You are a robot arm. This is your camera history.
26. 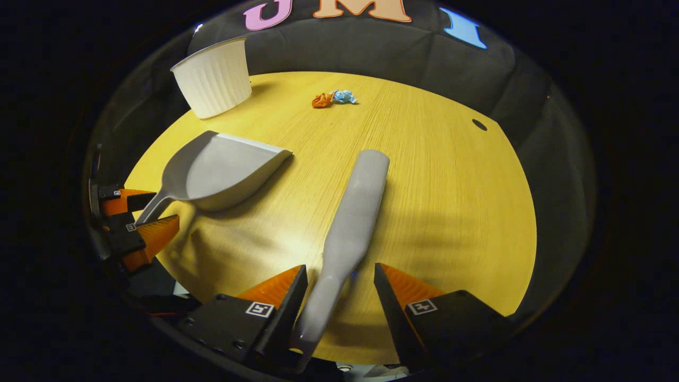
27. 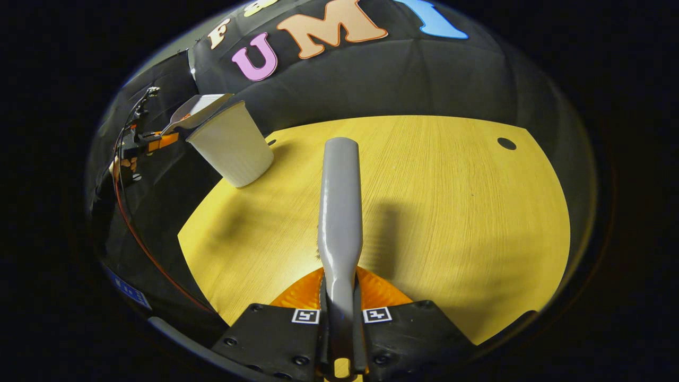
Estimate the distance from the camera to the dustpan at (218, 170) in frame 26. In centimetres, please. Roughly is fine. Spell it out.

twenty-three centimetres

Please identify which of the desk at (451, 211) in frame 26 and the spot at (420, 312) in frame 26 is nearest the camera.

the spot at (420, 312) in frame 26

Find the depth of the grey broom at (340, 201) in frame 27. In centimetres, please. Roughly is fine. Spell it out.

twelve centimetres

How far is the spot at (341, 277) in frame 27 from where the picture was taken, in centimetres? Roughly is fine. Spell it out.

nine centimetres

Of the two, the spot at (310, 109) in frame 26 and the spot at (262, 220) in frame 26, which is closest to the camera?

the spot at (262, 220) in frame 26

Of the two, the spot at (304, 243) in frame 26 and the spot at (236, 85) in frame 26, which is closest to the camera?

the spot at (304, 243) in frame 26

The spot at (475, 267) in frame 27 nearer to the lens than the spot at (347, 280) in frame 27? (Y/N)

N

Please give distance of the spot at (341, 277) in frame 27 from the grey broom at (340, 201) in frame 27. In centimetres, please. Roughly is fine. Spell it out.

six centimetres

